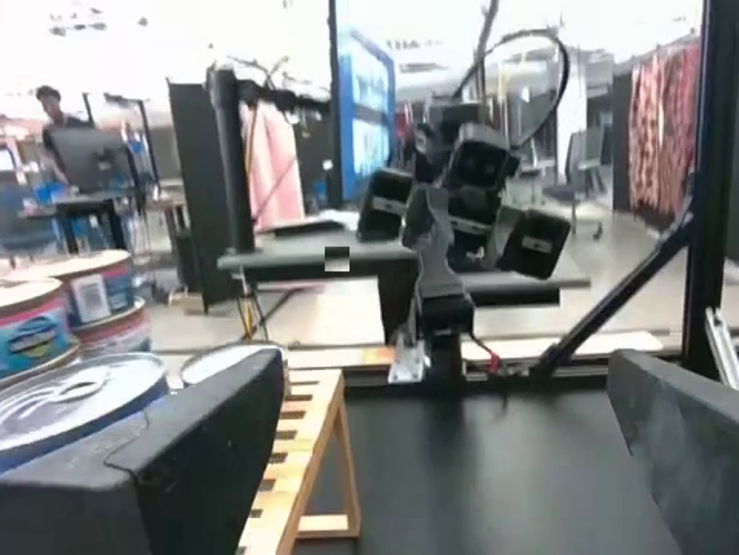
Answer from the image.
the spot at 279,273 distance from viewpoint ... 1.10 m
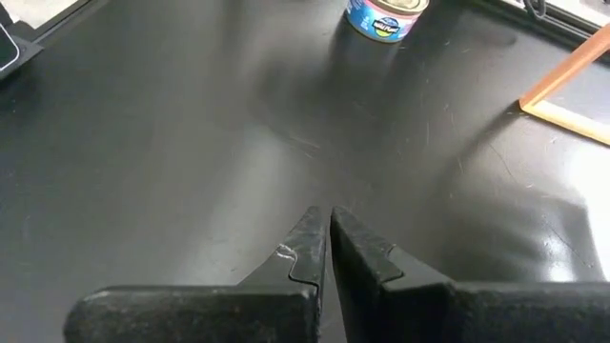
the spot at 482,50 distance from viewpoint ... 0.40 m
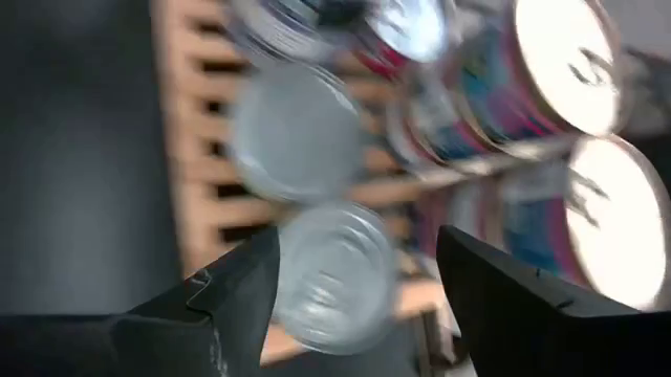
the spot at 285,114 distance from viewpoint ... 0.20 m
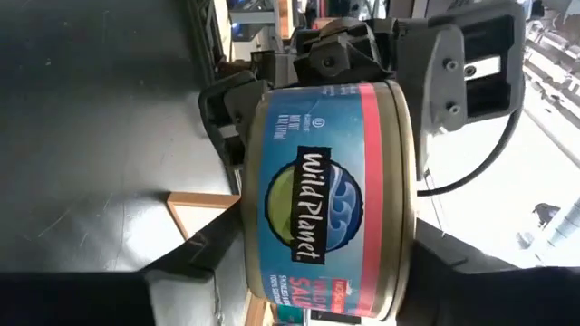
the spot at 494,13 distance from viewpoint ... 0.14 m
